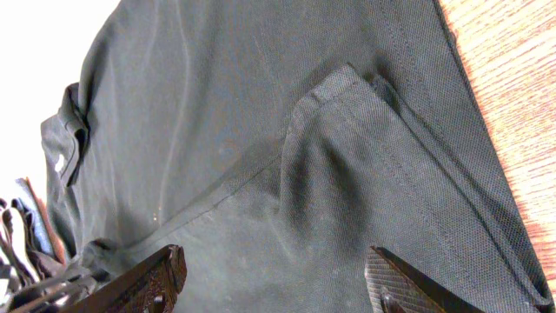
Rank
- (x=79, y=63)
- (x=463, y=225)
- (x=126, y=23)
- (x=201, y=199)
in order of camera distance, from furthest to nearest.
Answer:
(x=79, y=63), (x=126, y=23), (x=201, y=199), (x=463, y=225)

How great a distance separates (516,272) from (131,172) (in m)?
0.329

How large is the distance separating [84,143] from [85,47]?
12.5 cm

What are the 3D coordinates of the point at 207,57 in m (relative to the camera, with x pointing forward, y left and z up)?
(0.213, 0.052, 0.074)

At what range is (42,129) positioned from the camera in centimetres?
46.9

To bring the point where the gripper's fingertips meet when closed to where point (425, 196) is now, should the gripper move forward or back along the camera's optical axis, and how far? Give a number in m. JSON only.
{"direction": "forward", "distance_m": 0.044}

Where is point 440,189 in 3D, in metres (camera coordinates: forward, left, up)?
(0.134, -0.079, -0.016)

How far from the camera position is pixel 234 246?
23.0 cm

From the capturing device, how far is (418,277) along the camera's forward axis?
6.9 cm

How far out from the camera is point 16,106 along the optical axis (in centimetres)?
54.5

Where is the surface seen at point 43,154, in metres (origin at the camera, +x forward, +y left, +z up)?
(0.494, 0.412, 0.002)

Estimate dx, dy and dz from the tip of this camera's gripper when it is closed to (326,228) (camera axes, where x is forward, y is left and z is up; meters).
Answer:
(0.080, -0.032, -0.010)

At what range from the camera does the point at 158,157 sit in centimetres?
27.6

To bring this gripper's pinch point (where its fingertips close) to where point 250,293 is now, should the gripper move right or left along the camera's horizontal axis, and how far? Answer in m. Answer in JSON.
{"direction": "left", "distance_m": 0.020}

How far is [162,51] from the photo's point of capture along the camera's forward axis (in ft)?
0.802

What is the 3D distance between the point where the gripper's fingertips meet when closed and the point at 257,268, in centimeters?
13.4

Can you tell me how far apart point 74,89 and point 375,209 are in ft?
1.252

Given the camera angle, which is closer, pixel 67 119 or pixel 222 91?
pixel 222 91

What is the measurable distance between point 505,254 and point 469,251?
0.013 metres

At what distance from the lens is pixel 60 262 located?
0.548 metres

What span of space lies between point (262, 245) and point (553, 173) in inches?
6.57

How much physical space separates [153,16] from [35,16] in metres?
0.305

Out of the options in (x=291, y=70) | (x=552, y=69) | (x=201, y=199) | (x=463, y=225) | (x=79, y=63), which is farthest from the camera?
(x=79, y=63)

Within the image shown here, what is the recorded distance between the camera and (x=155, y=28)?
0.803ft

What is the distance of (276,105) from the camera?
0.183 meters

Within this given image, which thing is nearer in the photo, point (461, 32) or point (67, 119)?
point (461, 32)

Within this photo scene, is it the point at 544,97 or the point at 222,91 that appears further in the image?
the point at 222,91
